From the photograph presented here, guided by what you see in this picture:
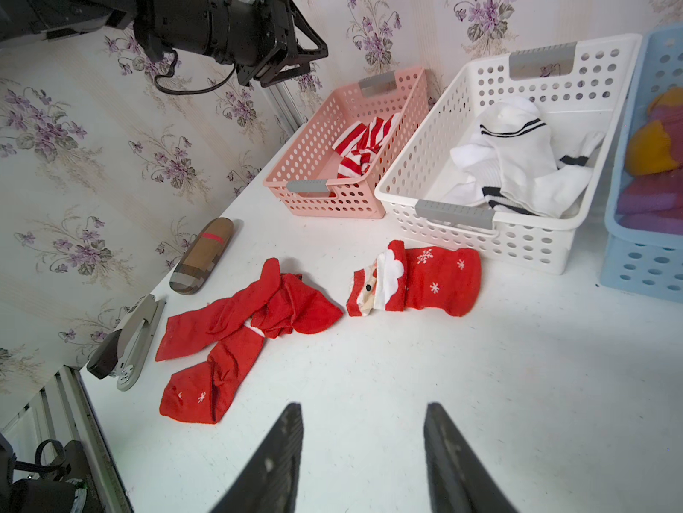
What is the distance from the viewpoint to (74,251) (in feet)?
1.874

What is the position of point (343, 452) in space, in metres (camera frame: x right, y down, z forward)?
(0.003, 0.173, 0.273)

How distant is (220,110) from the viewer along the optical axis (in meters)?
0.709

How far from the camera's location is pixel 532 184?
294 mm

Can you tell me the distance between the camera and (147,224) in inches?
25.46

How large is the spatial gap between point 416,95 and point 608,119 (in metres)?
0.272

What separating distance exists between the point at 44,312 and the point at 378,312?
2.051 feet

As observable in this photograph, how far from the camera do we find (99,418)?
1.484 feet

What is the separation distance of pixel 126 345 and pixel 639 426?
0.622 m

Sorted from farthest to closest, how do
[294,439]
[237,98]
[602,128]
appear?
[237,98], [602,128], [294,439]

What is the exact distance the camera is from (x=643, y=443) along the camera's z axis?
188 millimetres

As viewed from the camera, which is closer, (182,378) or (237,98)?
(182,378)

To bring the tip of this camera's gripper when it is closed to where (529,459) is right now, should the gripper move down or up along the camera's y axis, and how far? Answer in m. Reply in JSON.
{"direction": "down", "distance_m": 0.094}

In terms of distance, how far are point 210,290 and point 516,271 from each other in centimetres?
48.2

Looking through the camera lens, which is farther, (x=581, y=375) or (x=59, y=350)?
(x=59, y=350)

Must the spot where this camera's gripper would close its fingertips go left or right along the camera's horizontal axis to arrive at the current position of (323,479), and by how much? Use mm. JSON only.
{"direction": "left", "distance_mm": 23}

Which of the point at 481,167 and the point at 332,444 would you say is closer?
the point at 332,444

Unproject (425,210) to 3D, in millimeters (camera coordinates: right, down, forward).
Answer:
(89, -44, 295)

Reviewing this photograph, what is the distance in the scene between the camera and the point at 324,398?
313 millimetres

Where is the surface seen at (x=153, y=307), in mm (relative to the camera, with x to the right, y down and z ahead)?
(-340, 86, 544)

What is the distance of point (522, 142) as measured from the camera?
31.8 cm

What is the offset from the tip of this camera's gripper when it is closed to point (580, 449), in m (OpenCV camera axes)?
(0.169, 0.082, 0.106)

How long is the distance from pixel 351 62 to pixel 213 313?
21.58 inches

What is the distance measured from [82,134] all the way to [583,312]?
2.607ft

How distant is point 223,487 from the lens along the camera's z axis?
306 mm

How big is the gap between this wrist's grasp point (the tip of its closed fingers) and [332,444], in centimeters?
22.3

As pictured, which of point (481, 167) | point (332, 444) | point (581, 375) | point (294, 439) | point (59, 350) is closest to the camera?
point (294, 439)
